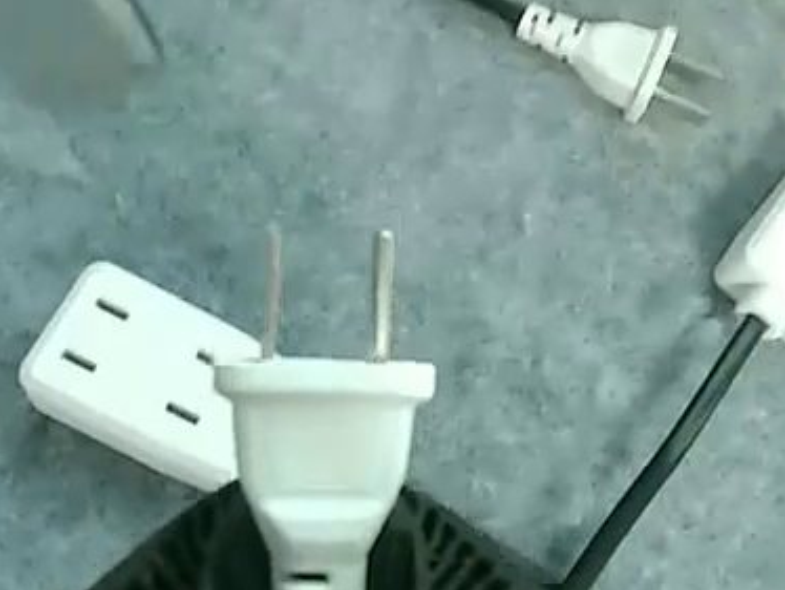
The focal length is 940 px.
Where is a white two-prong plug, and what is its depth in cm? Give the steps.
Pixel: (624, 59)
Edges: (609, 102), (623, 21)
Size in the image = √((623 − 609)² + (102 − 21)²) = 82 px
Physical size ≈ 2.0 cm
Depth = focal length × physical size ÷ size in the image = 940 × 2.0 ÷ 82 = 22.9 cm
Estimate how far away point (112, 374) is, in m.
0.18
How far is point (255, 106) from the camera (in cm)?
22.4
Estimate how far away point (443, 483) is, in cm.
20.0
